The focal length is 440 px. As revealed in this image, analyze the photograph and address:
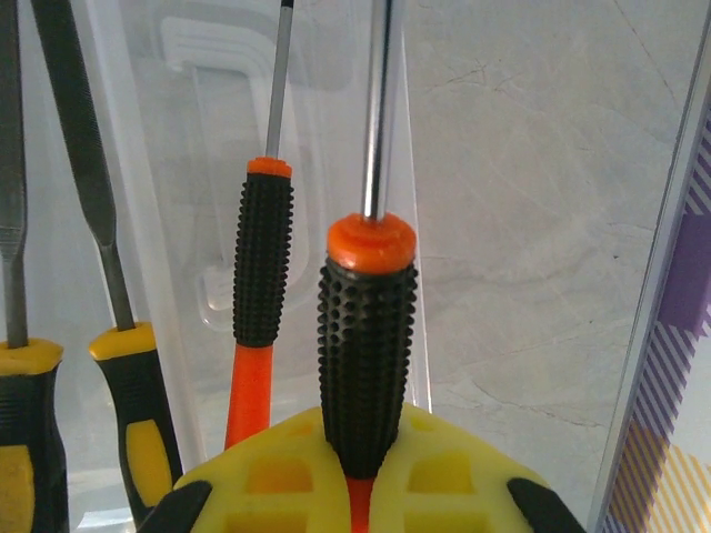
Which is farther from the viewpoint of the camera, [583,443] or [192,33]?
[583,443]

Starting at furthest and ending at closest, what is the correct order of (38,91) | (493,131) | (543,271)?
(543,271)
(493,131)
(38,91)

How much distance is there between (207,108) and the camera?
20.6 centimetres

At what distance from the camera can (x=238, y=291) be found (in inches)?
4.31

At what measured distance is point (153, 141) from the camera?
0.203 metres

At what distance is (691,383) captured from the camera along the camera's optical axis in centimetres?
32.4

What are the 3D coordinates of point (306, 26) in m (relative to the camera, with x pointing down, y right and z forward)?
(-0.117, -0.021, 0.209)

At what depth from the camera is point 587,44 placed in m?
0.243

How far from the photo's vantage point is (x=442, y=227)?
24.4cm

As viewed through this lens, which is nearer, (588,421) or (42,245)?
(42,245)

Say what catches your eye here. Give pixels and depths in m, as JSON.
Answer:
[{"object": "matching screwdriver", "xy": [261, 278], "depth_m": 0.107}, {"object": "red-and-black screwdriver", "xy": [367, 333], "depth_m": 0.066}]

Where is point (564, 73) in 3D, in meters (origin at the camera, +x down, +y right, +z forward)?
(-0.109, 0.121, 0.244)

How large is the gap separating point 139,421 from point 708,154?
1.156ft

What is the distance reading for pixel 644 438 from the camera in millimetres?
351

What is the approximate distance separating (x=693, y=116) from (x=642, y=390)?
21.1 cm

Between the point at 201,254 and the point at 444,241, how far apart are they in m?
0.131

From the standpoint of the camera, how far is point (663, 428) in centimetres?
33.9

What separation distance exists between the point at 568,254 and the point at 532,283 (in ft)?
0.095
